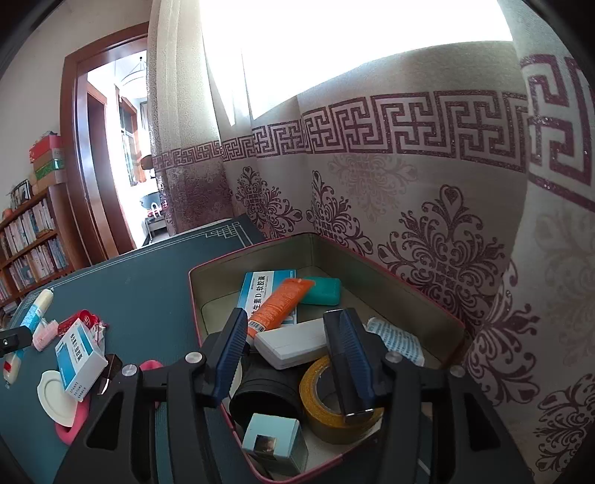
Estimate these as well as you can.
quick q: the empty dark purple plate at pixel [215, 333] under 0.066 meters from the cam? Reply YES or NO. I can't tell, because I don't see any empty dark purple plate.
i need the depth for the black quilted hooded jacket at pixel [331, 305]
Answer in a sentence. I can't see the black quilted hooded jacket here.
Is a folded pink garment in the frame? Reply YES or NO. NO.
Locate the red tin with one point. [260, 251]
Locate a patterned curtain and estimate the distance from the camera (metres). [409, 186], 0.160 meters
